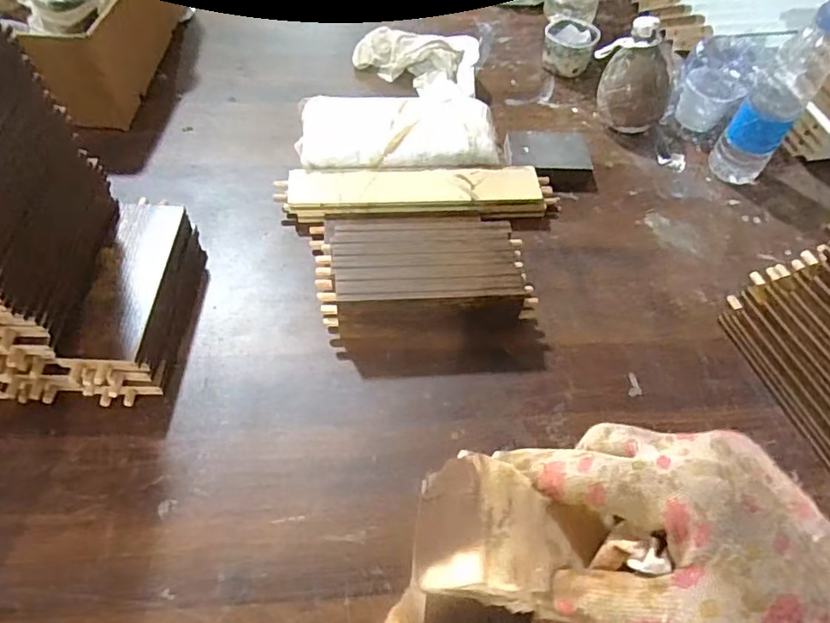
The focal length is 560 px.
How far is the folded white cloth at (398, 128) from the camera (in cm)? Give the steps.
Edge pixels: (295, 143), (498, 142)
Physical span ≈ 24.5 cm
Span in the image = √((498 − 295)² + (143 − 142)²) = 203 px
Distance = focal length × physical span / span in the image = 560 × 24.5 / 203 = 67.6 cm
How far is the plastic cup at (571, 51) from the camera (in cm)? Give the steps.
Edge pixels: (571, 17), (571, 78)
Physical span ≈ 8.7 cm
Span in the image = 78 − 17 = 61 px
Distance = focal length × physical span / span in the image = 560 × 8.7 / 61 = 79.9 cm
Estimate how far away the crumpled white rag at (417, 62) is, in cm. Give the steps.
Edge pixels: (351, 55), (475, 69)
Physical span ≈ 17.2 cm
Span in the image = √((475 − 351)² + (69 − 55)²) = 125 px
Distance = focal length × physical span / span in the image = 560 × 17.2 / 125 = 77.1 cm
